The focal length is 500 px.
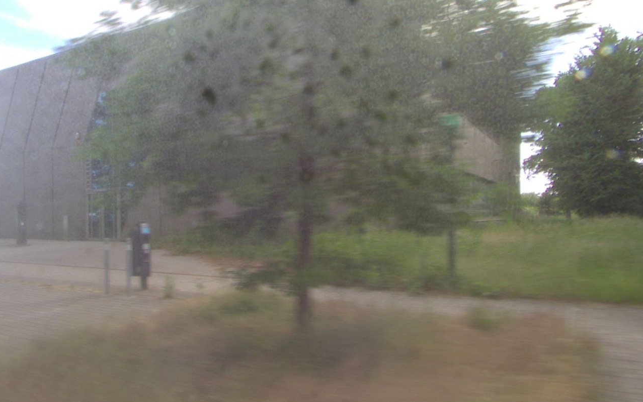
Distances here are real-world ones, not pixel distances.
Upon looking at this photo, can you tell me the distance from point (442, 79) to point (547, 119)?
1.28 metres

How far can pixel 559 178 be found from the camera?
46.2 m

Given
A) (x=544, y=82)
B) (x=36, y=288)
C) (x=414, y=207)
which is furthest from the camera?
(x=36, y=288)

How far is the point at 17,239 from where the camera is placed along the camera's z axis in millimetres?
27011

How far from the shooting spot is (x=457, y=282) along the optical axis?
9665 millimetres

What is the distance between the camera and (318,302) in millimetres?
6826

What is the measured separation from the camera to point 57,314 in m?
7.70

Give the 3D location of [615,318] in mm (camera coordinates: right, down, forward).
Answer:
(4068, 1583, 7394)

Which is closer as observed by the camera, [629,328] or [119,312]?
[629,328]

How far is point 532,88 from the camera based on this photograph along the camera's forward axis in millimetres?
3627

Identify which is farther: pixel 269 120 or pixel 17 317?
pixel 17 317

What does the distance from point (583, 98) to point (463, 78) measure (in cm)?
105

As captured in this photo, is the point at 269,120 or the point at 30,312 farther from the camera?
the point at 30,312

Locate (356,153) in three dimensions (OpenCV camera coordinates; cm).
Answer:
(27, -36, 406)

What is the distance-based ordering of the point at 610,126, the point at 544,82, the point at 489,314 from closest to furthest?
the point at 544,82
the point at 489,314
the point at 610,126

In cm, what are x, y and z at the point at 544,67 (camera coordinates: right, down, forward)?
(150, -87, 361)

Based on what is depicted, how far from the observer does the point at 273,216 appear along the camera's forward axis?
4.64m

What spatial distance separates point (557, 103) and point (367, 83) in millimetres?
1584

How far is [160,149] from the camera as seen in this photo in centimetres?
370

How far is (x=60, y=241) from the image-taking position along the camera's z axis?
24.6m

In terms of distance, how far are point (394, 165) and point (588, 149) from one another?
4327cm

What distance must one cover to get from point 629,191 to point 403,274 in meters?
40.2

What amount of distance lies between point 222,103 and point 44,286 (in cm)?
868
